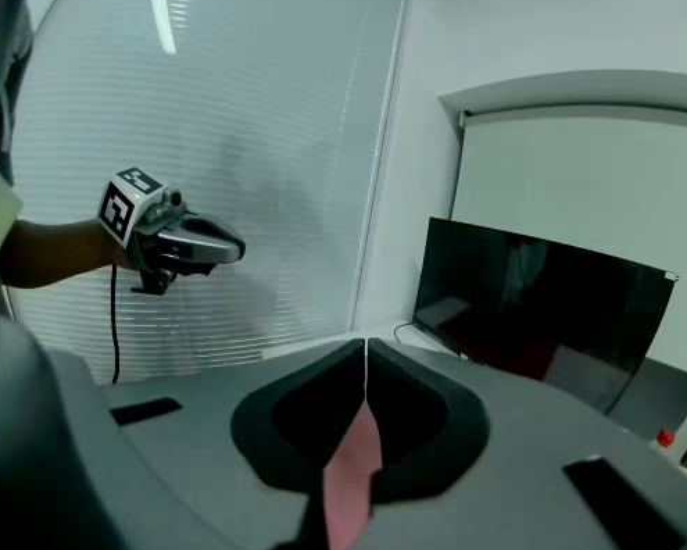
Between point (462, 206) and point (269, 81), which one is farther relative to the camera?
point (462, 206)

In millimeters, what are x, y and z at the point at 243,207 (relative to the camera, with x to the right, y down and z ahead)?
(-267, -169, 513)

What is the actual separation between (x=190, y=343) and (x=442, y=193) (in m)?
1.126

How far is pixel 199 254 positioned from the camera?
230mm

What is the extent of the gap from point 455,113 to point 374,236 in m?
0.742

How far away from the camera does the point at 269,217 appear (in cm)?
55.8

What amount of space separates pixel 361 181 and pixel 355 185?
27 millimetres

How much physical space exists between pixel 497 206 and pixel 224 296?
3.231 ft

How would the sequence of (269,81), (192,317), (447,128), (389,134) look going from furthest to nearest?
(447,128)
(389,134)
(192,317)
(269,81)

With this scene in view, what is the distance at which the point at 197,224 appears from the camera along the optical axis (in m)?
0.265

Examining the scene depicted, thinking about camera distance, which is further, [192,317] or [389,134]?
[389,134]

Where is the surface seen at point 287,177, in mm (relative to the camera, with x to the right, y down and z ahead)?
(-161, -268, 542)

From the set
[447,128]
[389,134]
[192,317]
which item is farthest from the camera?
[447,128]

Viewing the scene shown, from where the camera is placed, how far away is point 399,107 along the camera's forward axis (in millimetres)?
592

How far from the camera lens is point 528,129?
1.586ft

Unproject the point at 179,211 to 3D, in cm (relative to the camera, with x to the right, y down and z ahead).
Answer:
(-23.3, -8.0, 25.2)

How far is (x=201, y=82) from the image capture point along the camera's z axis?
33.6 cm

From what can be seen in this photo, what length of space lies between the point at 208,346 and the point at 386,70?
111.3 cm

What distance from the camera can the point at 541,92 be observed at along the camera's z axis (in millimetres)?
361

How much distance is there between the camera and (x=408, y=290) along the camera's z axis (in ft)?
3.096

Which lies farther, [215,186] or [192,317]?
[192,317]

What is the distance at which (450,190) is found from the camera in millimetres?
889

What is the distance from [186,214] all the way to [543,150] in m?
1.009
